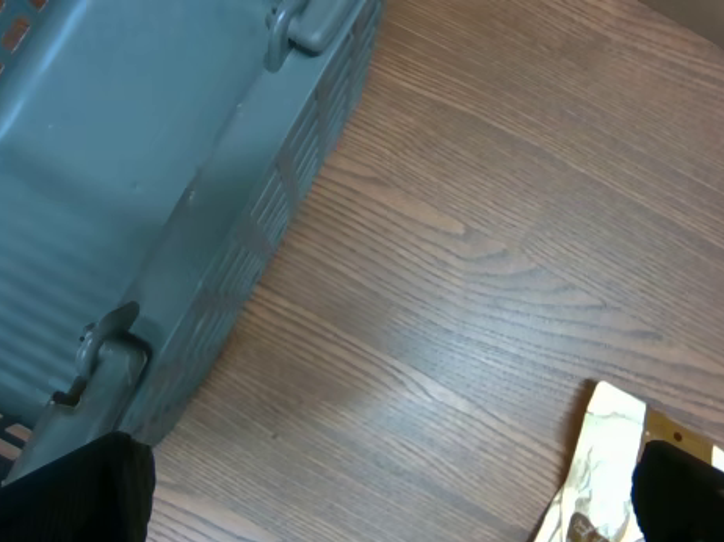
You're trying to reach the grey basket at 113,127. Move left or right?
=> The grey basket at 113,127? left.
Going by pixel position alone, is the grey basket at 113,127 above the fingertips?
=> Yes.
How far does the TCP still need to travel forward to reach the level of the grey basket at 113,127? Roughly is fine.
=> 34 centimetres.
